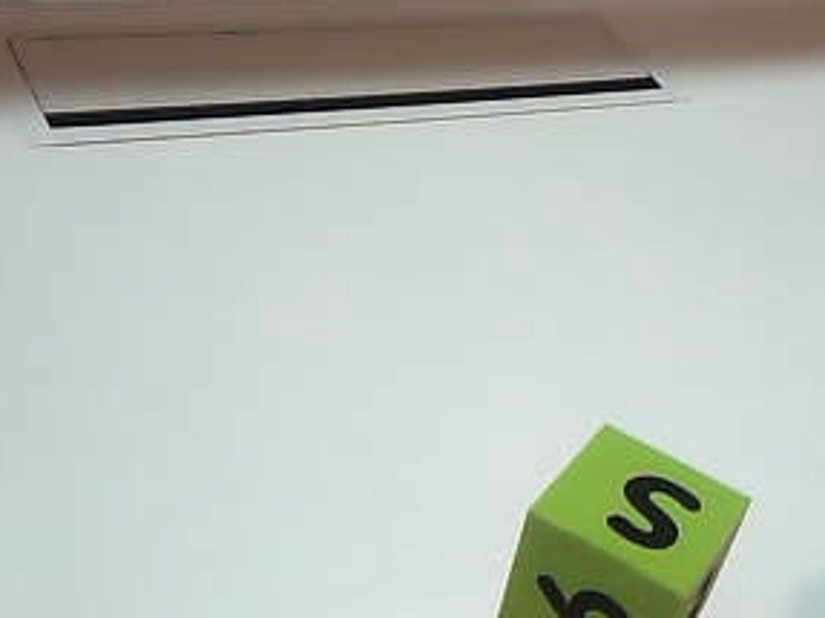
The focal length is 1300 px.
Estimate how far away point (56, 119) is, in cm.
65.3
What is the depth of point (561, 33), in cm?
85.5
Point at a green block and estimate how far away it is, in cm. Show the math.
Location: (625, 541)
Edges: (528, 512), (702, 603)
Size in pixels = √((702 − 528)² + (603 − 512)²) = 196 px
Actual size ≈ 5.4 cm
Distance from the camera = focal length × actual size ÷ size in pixels = 1300 × 5.4 ÷ 196 = 35.8 cm
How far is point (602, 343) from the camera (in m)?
0.604
